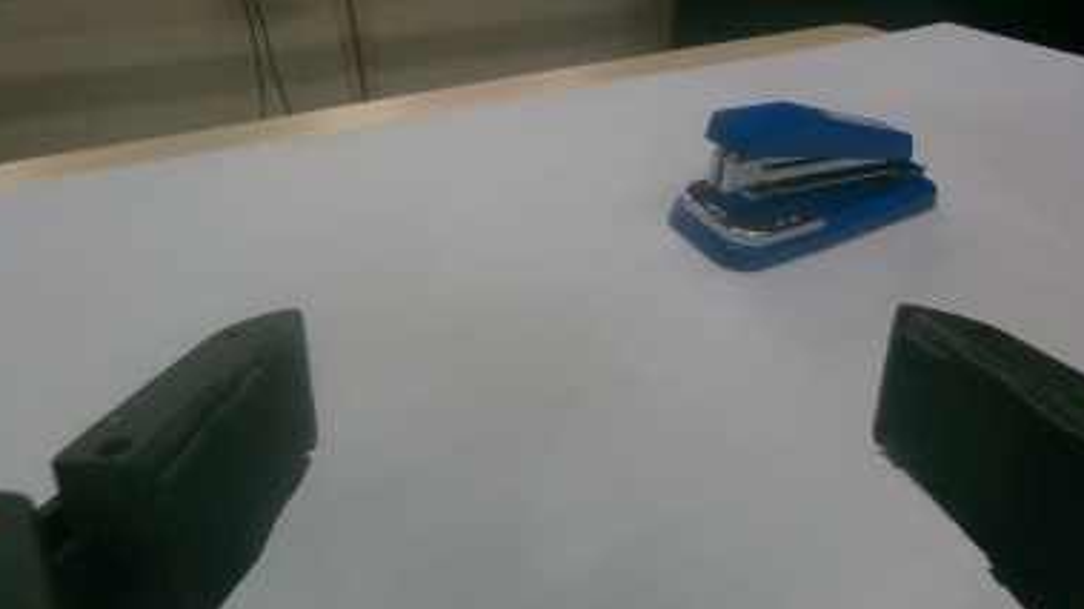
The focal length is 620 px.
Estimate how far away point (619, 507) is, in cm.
17.9
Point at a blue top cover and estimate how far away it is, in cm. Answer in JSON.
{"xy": [782, 130], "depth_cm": 25.4}
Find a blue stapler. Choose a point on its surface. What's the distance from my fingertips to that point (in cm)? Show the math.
Where the fingertips would meet: at (585, 336), depth: about 11.4 cm
Blue stapler: at (816, 178), depth: about 28.2 cm
Ahead = object depth - fingertip depth = 28.2 - 11.4 = 16.8 cm
Right of the fingertips: about 12.0 cm
Down from the fingertips: about -6.1 cm
Total distance = sqrt(ahead^2 + right^2 + down^2) = sqrt(16.8^2 + 12.0^2 + (-6.1)^2) = 21.5 cm
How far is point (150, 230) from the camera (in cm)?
29.9
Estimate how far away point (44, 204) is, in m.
0.317
